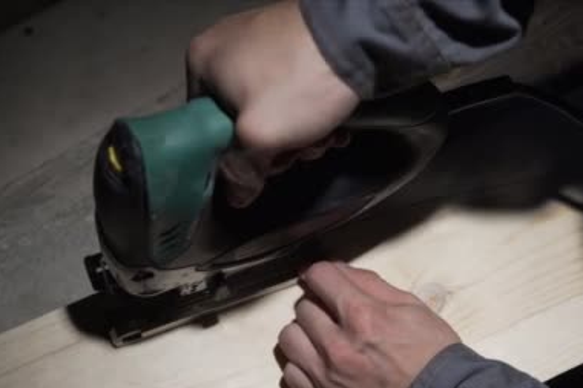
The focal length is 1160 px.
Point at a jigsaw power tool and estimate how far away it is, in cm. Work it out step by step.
Position in the image: (223, 240)
Endpoints: (88, 264), (444, 126)
Size in pixels = sqrt((444 - 88)^2 + (264 - 126)^2) = 382 px
True size ≈ 22.0 cm
Depth = focal length * true size / size in pixels = 1160 * 22.0 / 382 = 66.8 cm
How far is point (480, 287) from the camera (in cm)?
72.0
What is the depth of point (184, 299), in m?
0.709
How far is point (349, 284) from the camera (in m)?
0.699
